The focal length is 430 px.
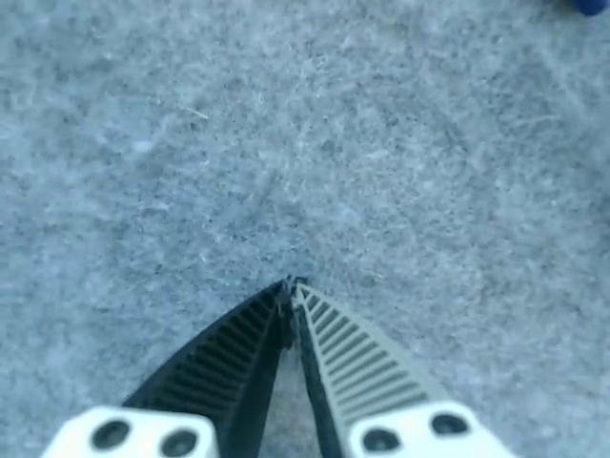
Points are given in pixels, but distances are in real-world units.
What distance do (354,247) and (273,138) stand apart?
0.037 m

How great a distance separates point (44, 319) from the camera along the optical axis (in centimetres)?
12.6

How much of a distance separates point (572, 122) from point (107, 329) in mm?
140

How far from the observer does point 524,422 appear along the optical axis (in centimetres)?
12.0

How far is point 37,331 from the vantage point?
0.417 ft

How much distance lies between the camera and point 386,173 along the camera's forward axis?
11.5cm

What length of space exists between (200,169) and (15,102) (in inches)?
2.15

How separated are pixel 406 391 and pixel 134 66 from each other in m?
0.103

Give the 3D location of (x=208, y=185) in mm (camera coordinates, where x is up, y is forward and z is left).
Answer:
(9, 118, 27)

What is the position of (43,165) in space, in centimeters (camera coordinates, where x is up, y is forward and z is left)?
(1.4, 12.0, 7.3)

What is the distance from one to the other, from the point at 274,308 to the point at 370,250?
0.030 metres

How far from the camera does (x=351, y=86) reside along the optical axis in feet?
0.373

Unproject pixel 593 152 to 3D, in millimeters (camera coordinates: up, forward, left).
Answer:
(17, 113, -75)

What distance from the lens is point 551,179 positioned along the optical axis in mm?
114

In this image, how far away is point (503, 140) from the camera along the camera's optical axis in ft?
0.373

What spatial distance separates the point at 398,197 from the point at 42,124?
0.327 ft

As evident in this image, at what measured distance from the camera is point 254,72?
114 mm

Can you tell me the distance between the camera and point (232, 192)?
0.386 ft
